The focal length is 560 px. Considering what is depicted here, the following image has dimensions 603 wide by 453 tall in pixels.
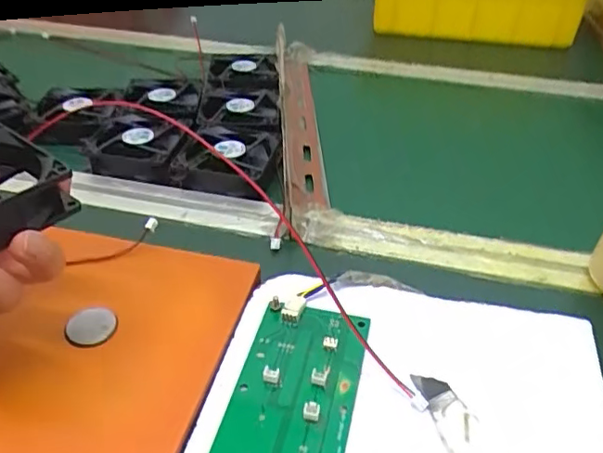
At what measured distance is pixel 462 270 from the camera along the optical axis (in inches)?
16.17

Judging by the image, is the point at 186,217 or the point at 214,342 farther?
the point at 186,217

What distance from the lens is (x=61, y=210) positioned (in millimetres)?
287

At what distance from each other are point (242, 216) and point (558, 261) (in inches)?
9.68

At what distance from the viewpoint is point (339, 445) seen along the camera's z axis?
0.283m

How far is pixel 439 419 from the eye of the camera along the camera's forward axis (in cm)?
29.3

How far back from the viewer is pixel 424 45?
0.730 metres

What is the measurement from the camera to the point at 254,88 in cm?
61.6

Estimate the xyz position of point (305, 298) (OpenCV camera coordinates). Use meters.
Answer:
(0.003, 0.046, 0.359)

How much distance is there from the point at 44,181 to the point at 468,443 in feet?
0.802

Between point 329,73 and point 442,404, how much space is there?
0.475 metres

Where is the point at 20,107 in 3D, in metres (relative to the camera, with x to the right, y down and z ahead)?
(-0.280, -0.119, 0.563)

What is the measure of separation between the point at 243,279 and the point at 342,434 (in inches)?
4.75

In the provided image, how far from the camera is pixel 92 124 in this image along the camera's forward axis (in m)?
0.536

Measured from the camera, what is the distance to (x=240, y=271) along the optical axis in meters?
0.372

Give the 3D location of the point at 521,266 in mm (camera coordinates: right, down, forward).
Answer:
(162, 30, 414)

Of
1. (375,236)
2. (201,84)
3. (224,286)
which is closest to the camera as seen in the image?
(224,286)

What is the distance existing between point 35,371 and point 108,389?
0.045 m

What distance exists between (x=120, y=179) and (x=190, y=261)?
6.17 inches

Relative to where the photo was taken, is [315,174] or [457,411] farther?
[315,174]

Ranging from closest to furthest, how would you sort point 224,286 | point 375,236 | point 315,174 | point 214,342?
point 214,342 < point 224,286 < point 375,236 < point 315,174

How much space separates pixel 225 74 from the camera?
2.038 feet
